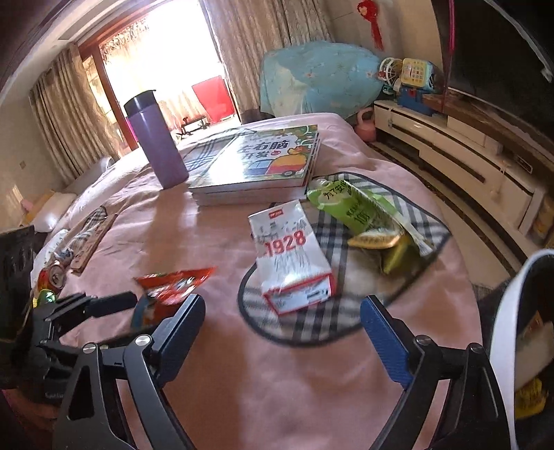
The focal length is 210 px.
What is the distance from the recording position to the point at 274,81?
1.403m

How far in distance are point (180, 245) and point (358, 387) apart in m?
0.225

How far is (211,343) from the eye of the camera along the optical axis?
0.463ft

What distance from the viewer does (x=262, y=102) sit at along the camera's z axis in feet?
5.642

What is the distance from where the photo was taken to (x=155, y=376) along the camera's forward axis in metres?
0.055

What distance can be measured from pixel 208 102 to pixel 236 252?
327.1 centimetres

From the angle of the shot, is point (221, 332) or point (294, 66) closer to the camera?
point (221, 332)

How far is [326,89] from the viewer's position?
1101 millimetres

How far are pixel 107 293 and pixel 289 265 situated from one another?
0.845ft

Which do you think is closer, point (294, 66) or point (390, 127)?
point (390, 127)

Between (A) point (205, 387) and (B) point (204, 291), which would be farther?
(B) point (204, 291)

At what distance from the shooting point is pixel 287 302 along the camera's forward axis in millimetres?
134

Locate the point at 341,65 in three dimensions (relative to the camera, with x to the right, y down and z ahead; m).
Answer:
(0.410, -1.165, 1.061)

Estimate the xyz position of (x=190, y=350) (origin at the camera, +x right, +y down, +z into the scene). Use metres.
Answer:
(-0.071, 0.089, 0.139)

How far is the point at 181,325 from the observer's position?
82 mm

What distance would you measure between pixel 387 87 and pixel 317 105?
51.2 cm

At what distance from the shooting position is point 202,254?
0.682 feet

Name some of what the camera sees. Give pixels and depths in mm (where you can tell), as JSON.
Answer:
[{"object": "plaid mat", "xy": [346, 312], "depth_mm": 131}, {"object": "white-rimmed trash bin", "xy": [512, 329]}, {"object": "green wrapper", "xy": [359, 211], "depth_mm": 166}]
